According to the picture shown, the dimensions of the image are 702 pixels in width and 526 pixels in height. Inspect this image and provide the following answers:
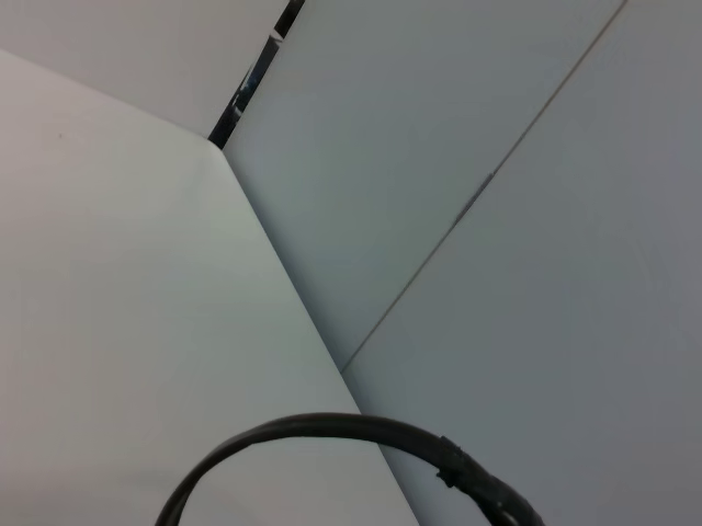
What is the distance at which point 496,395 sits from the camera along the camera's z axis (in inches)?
17.10

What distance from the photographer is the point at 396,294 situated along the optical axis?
52.8cm

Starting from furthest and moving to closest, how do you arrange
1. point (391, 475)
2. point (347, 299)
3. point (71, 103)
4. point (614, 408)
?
point (71, 103) > point (347, 299) > point (391, 475) > point (614, 408)

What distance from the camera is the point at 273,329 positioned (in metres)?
0.535

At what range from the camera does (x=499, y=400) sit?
431mm

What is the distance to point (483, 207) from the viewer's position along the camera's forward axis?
0.482 meters

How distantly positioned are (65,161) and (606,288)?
43.4 centimetres

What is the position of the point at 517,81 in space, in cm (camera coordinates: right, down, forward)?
(11.6, -13.4, 48.7)

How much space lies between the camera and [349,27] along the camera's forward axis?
0.678 meters

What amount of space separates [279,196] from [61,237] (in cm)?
27.2

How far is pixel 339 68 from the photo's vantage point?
2.207 ft

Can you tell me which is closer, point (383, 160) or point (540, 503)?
point (540, 503)

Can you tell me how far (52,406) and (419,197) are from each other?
30.9cm

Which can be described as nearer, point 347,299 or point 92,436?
point 92,436

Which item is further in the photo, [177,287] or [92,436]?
[177,287]

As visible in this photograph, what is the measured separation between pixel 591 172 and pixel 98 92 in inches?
21.37

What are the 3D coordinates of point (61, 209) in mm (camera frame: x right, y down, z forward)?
(-218, -40, 493)

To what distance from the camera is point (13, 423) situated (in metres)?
0.318

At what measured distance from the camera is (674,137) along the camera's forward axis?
0.386 m

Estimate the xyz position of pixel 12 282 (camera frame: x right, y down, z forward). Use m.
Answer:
(-0.205, 0.010, 0.398)

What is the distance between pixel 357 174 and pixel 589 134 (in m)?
0.233

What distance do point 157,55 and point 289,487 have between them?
52.3cm

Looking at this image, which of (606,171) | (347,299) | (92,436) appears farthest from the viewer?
(347,299)
